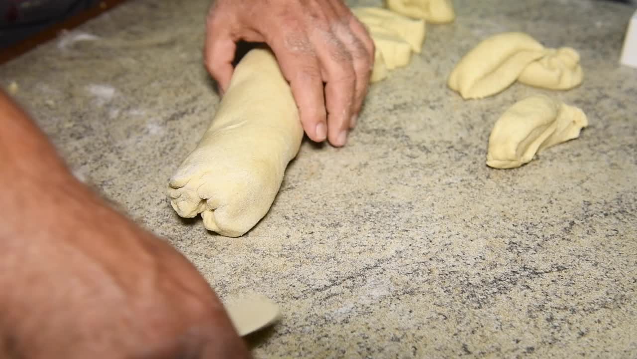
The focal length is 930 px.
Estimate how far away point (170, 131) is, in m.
0.926
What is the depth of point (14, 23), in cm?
107.5
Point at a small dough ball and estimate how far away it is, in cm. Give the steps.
Pixel: (532, 129)
Endpoints: (486, 154), (578, 108)
Span in pixels = √((578 - 486)² + (154 - 108)²) = 103 px
True span ≈ 9.5 cm
Distance = focal length × true span / span in pixels = 930 × 9.5 / 103 = 85.8 cm
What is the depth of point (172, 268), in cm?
56.6
